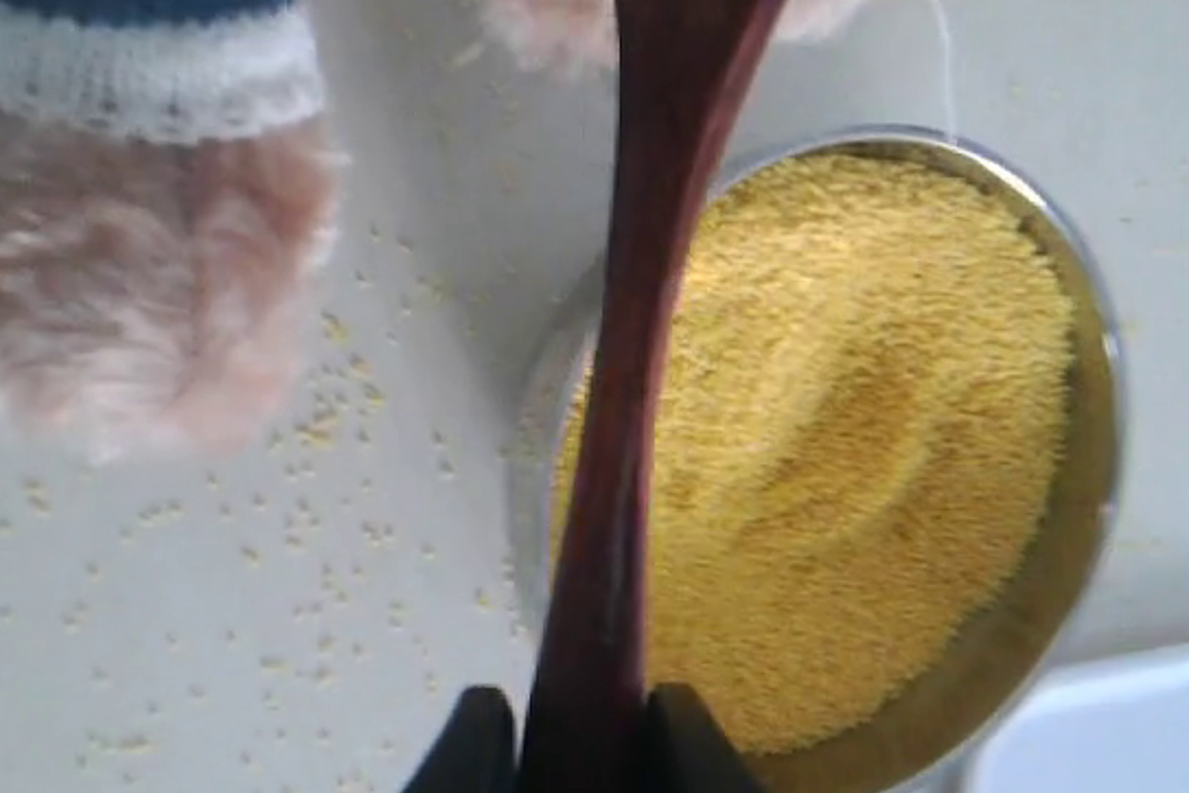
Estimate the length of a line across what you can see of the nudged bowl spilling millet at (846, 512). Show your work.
Physical span ≈ 12.8 cm
Endpoints: (808, 744), (905, 162)
Span in the image = sqrt((905 - 808)^2 + (744 - 162)^2) = 590 px
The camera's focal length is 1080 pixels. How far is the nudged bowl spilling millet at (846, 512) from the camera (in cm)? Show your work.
Depth = focal length * physical span / span in the image = 1080 * 12.8 / 590 = 23.4 cm
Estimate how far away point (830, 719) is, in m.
0.249
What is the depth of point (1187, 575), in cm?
35.9
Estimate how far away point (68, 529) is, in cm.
21.8
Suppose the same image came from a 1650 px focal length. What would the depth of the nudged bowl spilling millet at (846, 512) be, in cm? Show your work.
Depth = focal length * physical span / span in the image = 1650 * 12.8 / 590 = 35.8 cm
